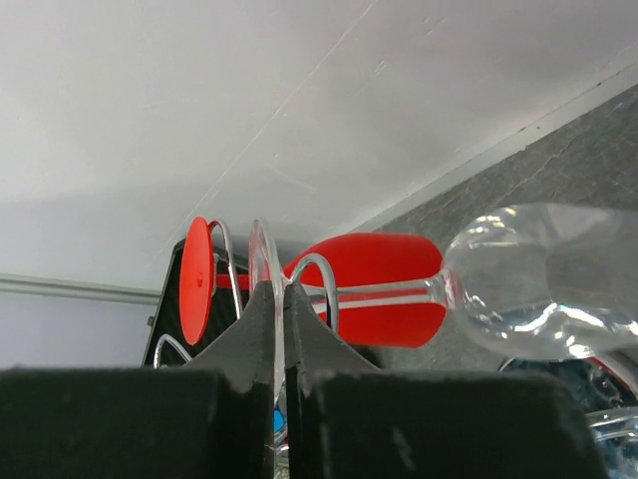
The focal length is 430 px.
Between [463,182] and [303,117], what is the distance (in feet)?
0.697

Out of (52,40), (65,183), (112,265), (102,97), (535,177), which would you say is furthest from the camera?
(112,265)

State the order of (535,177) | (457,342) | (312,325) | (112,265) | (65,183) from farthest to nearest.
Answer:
(112,265) → (65,183) → (457,342) → (535,177) → (312,325)

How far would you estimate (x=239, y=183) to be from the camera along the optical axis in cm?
57.4

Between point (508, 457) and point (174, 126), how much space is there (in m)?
0.478

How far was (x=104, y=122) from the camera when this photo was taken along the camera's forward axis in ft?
1.444

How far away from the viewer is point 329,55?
384 millimetres

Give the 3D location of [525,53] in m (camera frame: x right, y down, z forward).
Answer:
(0.184, -0.166, 0.398)

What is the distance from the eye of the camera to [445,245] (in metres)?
0.539

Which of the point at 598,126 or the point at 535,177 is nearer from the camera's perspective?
the point at 598,126

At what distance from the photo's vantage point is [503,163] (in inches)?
19.39

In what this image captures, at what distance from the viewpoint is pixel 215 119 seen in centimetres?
45.2

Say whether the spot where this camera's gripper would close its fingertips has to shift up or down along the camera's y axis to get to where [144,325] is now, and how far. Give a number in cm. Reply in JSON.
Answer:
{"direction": "down", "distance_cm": 17.9}

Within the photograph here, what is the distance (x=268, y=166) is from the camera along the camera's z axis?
54.2 centimetres

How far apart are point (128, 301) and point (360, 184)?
64.0 centimetres

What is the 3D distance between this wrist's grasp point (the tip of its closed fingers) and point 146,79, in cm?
33.0

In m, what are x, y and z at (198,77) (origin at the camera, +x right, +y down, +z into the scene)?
(-0.113, -0.152, 0.395)

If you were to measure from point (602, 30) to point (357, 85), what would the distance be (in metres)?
0.207

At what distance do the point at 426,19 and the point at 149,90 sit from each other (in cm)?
25.9

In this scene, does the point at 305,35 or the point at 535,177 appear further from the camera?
the point at 535,177

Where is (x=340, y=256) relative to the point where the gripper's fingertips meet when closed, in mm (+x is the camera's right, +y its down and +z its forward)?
(27, -5, 151)

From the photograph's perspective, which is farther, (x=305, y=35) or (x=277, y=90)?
(x=277, y=90)

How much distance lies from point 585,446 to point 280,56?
1.290ft

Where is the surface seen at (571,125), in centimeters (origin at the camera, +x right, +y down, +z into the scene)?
(24.5, -11.1, 43.8)

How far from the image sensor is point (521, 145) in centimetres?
47.8

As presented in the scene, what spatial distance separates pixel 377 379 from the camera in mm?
34

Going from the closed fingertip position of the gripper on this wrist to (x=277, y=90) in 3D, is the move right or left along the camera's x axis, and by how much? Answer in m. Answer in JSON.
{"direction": "left", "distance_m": 0.028}
